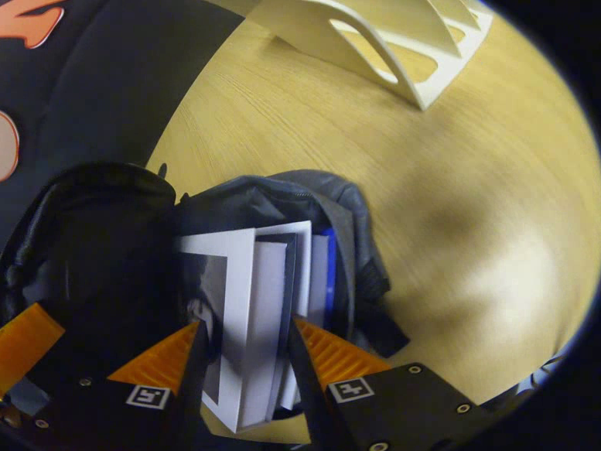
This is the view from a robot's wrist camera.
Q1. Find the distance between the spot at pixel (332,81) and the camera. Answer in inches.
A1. 9.1 inches.

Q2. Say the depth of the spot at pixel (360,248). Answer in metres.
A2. Depth: 0.187 metres.

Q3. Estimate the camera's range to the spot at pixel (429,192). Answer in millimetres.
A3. The depth is 169 millimetres.

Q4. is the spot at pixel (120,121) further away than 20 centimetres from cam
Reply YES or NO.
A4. YES

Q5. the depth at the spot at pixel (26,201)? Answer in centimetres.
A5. It's roughly 35.8 centimetres from the lens.

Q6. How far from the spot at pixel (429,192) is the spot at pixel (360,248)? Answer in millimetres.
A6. Looks like 74 millimetres.

